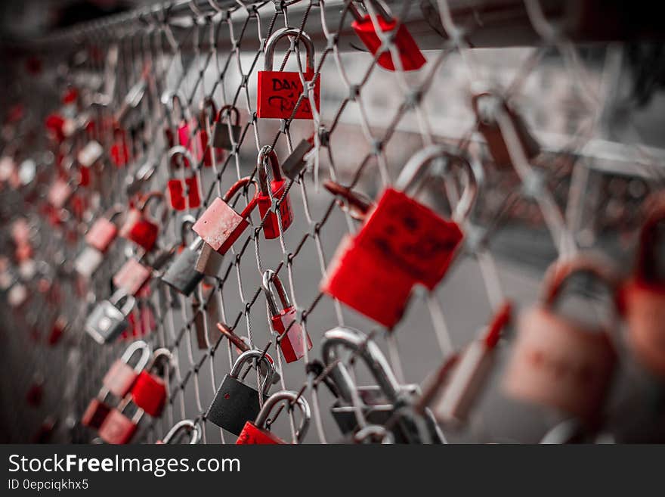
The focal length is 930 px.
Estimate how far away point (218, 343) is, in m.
0.656
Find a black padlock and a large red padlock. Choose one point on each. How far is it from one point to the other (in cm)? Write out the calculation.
Black padlock: pixel (239, 396), depth ≈ 58.9 cm
Large red padlock: pixel (562, 351), depth ≈ 36.8 cm
Difference in the image plane ≈ 16.0 cm
Depth difference = 58.9 - 36.8 = 22.1 cm
Distance = √(difference in the image plane² + depth difference²) = √(16.0² + 22.1²) = 27.3 cm
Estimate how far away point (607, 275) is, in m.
0.373
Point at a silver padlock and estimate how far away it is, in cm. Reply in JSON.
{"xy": [109, 317], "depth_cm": 85.3}
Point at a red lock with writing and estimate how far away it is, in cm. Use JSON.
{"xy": [286, 82], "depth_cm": 54.0}
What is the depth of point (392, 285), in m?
0.424
